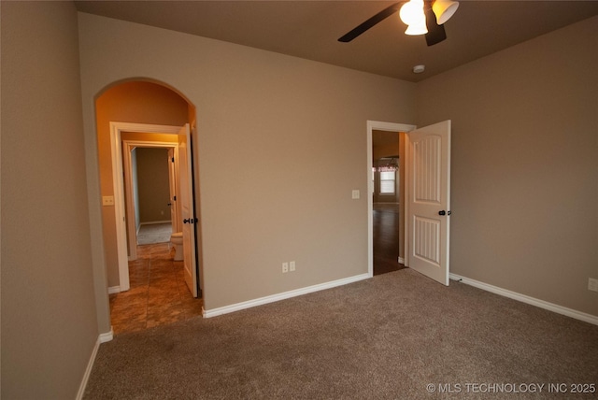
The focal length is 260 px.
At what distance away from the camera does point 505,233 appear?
9.74 ft

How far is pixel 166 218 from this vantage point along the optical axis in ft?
29.2

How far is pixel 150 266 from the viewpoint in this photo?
14.3 ft

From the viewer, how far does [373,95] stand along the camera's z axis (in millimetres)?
3486

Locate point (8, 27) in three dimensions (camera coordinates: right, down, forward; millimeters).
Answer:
(-1192, -709, 1076)

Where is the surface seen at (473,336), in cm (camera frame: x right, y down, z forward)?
(147, 116, 221)

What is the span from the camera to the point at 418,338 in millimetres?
2201

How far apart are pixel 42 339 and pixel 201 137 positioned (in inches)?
72.0

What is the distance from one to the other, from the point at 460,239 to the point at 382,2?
113 inches

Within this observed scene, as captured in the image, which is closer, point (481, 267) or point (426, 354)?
point (426, 354)

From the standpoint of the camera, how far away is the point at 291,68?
9.64 ft

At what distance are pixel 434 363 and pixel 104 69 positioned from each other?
11.4 feet

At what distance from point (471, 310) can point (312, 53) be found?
10.4ft

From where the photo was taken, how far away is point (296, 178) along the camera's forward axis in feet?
9.95

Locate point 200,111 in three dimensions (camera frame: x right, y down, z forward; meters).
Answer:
(-0.95, -0.85, 2.52)

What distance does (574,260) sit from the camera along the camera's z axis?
2480 millimetres

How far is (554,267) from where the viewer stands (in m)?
2.61

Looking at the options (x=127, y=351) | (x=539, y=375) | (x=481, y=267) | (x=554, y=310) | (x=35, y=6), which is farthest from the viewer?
(x=481, y=267)

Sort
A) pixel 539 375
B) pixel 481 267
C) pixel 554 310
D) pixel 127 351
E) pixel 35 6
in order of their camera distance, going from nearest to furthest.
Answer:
pixel 35 6, pixel 539 375, pixel 127 351, pixel 554 310, pixel 481 267

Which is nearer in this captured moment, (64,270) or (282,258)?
(64,270)

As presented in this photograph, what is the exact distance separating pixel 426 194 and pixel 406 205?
447mm

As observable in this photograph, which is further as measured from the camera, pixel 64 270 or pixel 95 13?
pixel 95 13

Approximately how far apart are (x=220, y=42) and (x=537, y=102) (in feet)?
10.6
